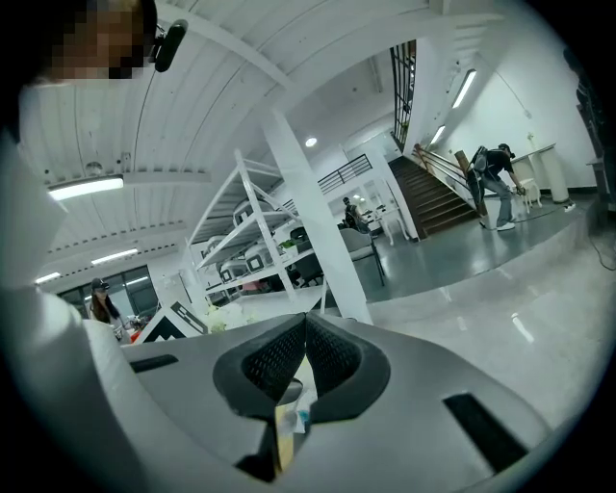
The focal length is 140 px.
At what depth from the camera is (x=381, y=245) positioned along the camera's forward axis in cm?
352.4

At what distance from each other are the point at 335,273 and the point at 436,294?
947mm

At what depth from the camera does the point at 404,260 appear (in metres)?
1.933

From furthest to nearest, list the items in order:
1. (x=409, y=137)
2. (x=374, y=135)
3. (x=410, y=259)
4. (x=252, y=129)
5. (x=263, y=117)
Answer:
(x=374, y=135) > (x=409, y=137) > (x=410, y=259) > (x=252, y=129) > (x=263, y=117)

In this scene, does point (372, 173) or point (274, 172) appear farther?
point (372, 173)

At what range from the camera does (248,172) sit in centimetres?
111.4

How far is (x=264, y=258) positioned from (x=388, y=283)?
1406 mm

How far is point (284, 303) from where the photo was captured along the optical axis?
1390 millimetres

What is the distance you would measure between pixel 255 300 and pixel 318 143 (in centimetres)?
621.8

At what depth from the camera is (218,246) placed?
1.363 meters

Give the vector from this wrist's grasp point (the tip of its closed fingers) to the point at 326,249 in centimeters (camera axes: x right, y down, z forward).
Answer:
(17.1, 0.8, 119.7)

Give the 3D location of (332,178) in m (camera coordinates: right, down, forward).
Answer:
(1.092, -2.956, 6.268)

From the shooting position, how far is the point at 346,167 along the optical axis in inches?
232.98

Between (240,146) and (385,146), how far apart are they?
604.8 cm

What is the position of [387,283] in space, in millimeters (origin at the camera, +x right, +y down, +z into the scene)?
(931, 478, 1561)

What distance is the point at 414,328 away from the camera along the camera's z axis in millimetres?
1070

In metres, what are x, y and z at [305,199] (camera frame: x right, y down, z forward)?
(-0.028, -0.398, 1.297)

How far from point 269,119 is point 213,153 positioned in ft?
3.530

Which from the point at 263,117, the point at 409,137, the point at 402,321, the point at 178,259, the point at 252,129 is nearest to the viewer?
the point at 402,321

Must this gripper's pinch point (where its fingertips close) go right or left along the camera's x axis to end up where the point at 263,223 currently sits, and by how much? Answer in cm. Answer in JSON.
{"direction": "left", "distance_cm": 30.7}

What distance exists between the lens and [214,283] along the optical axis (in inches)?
186.50

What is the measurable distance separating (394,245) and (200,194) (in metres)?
4.197

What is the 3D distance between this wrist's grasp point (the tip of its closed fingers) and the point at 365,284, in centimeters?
192.2

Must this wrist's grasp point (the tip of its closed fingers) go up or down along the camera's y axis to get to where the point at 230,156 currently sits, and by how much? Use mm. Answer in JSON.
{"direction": "up", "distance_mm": 1322}

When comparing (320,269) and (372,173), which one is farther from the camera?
(372,173)

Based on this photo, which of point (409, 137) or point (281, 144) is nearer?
point (281, 144)

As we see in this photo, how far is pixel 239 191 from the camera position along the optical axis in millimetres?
1296
